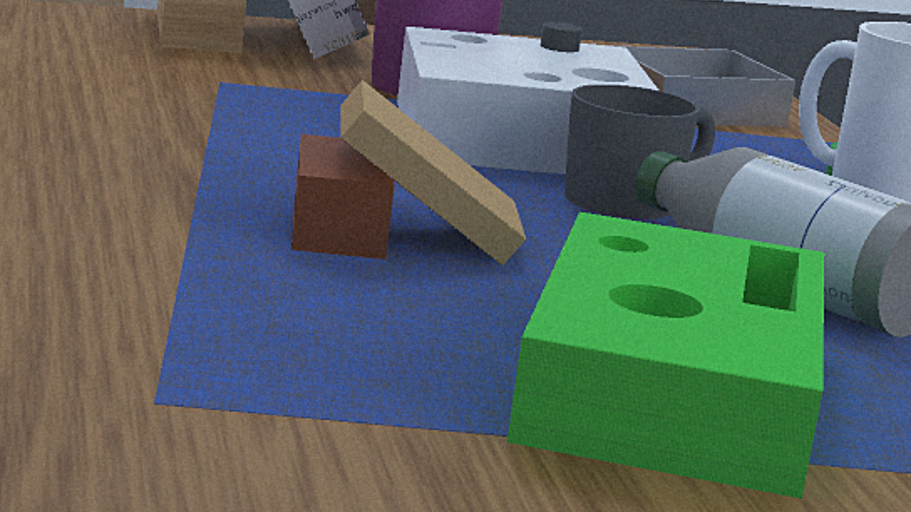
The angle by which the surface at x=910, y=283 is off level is 90°.
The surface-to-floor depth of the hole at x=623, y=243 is 6 mm.
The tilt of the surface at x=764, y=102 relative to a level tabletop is 90°.
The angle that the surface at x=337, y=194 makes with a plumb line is 0°.
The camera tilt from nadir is 72°.
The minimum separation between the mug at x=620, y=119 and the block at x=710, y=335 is 153 mm.
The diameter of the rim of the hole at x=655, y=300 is 39 mm.
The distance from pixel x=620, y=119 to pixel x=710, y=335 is 305 mm.
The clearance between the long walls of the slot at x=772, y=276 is 22 mm.
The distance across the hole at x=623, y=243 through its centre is 23 mm.
